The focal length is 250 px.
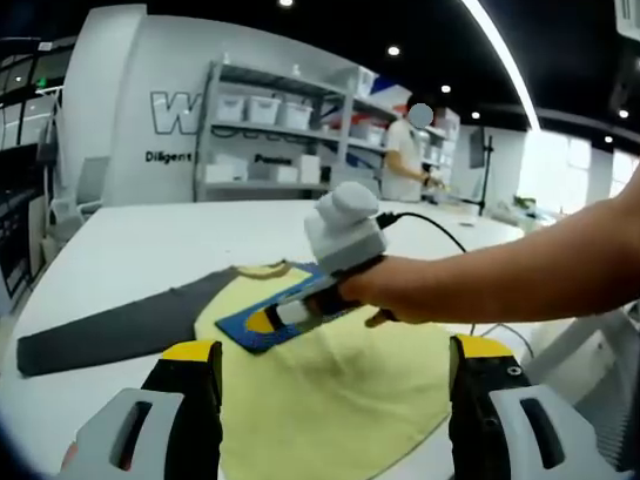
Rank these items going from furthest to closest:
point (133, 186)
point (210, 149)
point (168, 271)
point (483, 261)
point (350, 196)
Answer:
point (210, 149) > point (133, 186) > point (168, 271) > point (350, 196) > point (483, 261)

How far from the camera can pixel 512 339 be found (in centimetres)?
30.8

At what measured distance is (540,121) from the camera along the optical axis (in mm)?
3172

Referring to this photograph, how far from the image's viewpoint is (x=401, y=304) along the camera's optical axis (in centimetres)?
19.6

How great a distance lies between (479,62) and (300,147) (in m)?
3.192

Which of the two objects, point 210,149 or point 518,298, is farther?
point 210,149

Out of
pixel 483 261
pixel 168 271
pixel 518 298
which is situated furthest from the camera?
pixel 168 271

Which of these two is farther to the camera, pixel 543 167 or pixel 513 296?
pixel 543 167

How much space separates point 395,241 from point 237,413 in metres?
0.714

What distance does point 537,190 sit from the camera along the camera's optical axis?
3.633 meters

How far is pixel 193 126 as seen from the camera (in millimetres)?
2204

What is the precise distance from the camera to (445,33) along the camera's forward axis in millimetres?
2133

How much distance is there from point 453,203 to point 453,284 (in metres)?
2.039

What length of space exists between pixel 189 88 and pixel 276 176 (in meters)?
1.411

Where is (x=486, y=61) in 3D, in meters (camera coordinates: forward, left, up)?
(2.440, -2.526, 2.730)

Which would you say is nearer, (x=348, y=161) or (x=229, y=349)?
(x=229, y=349)

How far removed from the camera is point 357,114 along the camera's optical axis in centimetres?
335.4

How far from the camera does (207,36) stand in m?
1.850

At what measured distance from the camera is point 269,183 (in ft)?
7.748

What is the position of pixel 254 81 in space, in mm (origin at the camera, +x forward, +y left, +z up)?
(2199, 731, 1661)

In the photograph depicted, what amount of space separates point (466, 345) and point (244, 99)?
8.117ft

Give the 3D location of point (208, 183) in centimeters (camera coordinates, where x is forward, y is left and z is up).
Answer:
(195.9, 96.6, 47.0)

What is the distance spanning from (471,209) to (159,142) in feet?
9.790
